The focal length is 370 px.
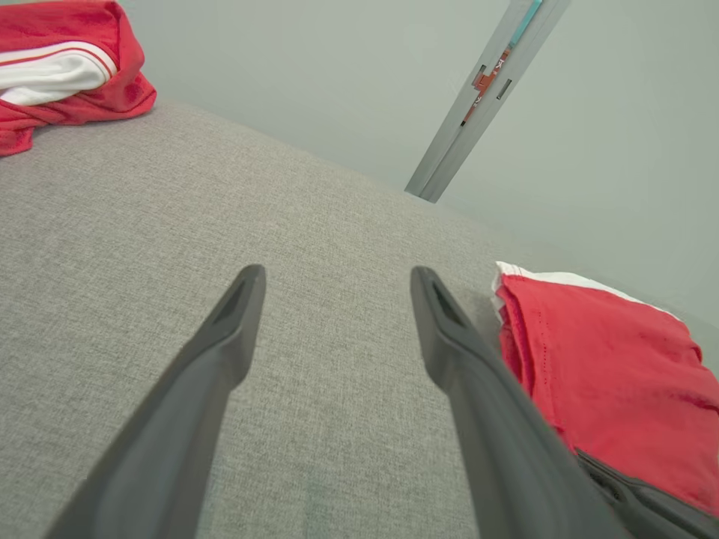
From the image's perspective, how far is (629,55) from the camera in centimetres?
59.3

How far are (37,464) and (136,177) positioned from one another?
7.65 inches

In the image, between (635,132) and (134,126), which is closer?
(134,126)

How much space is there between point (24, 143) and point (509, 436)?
329 mm

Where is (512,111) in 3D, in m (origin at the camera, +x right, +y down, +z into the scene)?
(0.272, -0.283, 0.655)

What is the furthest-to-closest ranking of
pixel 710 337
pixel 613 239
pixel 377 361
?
pixel 613 239
pixel 710 337
pixel 377 361

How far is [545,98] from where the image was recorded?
2.102 ft

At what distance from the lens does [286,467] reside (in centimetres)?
16.3

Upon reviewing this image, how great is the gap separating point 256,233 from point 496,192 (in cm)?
62.2

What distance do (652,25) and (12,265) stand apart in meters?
0.840

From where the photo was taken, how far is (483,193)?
2.482 feet

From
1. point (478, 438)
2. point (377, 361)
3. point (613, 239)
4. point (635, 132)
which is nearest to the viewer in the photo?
point (478, 438)

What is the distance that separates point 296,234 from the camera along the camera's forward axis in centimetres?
27.4

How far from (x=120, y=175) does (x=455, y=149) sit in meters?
0.604

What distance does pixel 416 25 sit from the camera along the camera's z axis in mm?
576

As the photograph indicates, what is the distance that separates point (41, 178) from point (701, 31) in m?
0.881

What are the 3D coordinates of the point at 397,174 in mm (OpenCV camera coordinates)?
(78, -193, 738)

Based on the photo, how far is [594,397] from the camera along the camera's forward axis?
0.714 ft

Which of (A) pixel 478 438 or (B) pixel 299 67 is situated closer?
(A) pixel 478 438

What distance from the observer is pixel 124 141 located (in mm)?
278

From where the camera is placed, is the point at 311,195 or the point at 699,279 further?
the point at 699,279

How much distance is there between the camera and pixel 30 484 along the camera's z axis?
0.399 feet

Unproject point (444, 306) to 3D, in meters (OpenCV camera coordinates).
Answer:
(0.021, 0.009, 0.091)
